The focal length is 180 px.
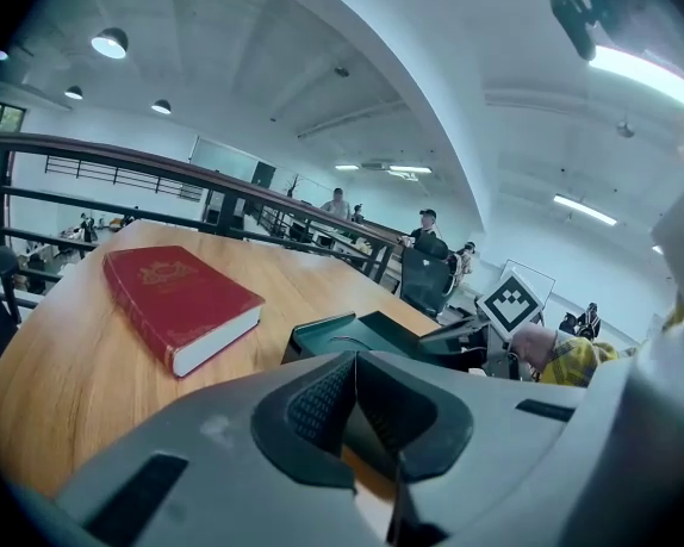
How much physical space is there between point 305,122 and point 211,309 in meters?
5.61

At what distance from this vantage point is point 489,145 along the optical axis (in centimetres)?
193.6

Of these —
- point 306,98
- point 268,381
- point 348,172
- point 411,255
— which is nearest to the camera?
point 268,381

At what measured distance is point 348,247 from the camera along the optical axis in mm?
2058

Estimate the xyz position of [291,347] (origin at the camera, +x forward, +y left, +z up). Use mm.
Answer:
(215, 64, -93)

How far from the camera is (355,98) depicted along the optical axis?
251.5cm

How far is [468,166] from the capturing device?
69.37 inches

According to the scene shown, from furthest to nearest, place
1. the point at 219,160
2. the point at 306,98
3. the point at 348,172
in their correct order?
1. the point at 348,172
2. the point at 219,160
3. the point at 306,98

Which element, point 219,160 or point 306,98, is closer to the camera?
point 306,98

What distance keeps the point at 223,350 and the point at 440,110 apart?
200.9 centimetres

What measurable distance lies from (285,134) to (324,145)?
4.257ft

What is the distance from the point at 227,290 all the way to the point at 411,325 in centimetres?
51.3

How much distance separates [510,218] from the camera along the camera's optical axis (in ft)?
10.42

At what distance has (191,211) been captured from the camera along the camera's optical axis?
3391 millimetres

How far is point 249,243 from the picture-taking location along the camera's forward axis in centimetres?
70.8

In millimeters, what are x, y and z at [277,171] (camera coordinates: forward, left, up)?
(5099, 2104, 3245)

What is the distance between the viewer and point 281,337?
11.76 inches

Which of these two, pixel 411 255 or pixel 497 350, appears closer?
pixel 497 350

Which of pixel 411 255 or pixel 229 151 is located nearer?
pixel 411 255

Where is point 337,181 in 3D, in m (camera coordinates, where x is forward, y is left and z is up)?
(5.833, 0.166, 3.197)

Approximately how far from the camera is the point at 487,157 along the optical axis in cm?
207.1

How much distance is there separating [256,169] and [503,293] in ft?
20.45

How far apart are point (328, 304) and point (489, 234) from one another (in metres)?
4.78
